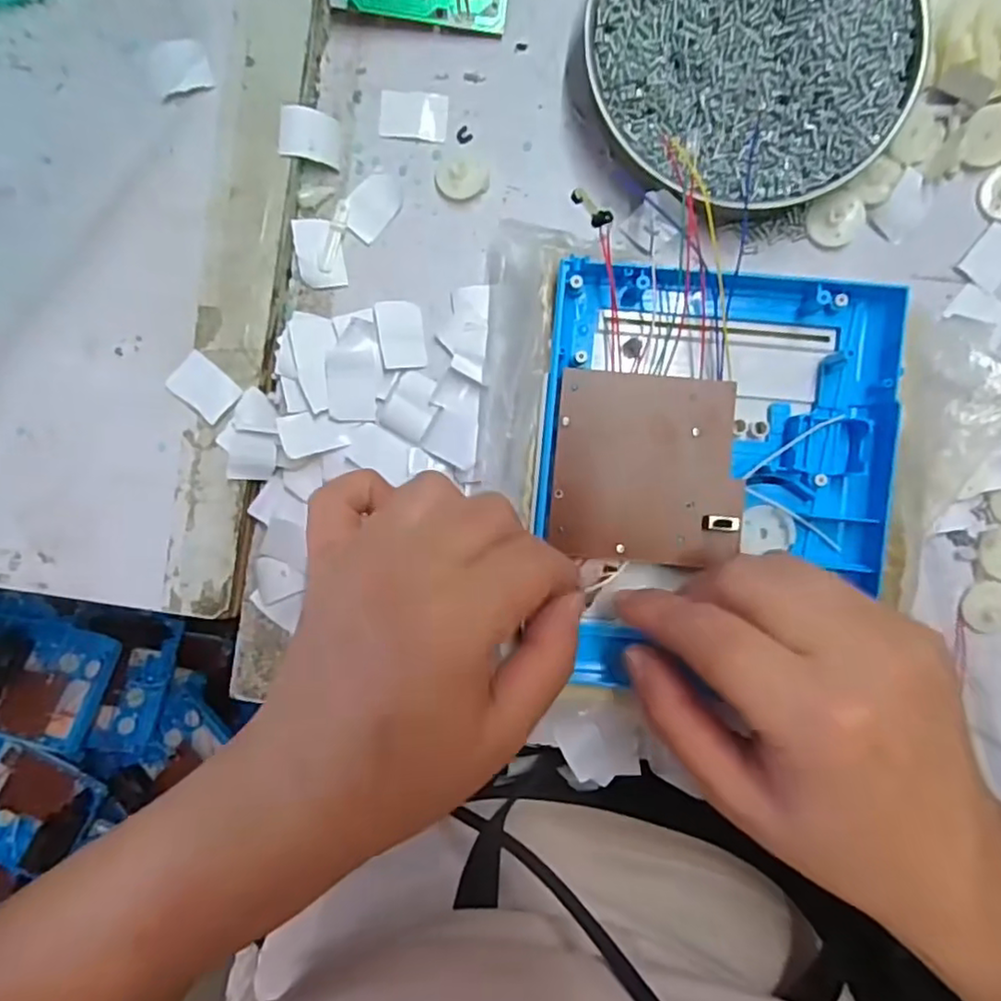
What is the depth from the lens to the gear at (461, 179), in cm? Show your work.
Edges: (434, 178), (489, 178)
Physical size parallel to the image plane ≈ 2.4 cm
Size in the image = 489 - 434 = 55 px
Focal length ≈ 650 px
Distance from the camera = focal length × physical size / size in the image = 650 × 2.4 / 55 = 28.4 cm
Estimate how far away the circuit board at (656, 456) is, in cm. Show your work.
Edges: (649, 374), (649, 565)
Physical size parallel to the image plane ≈ 7.4 cm
Size in the image = 565 - 374 = 191 px
Distance from the camera = focal length × physical size / size in the image = 650 × 7.4 / 191 = 25.2 cm
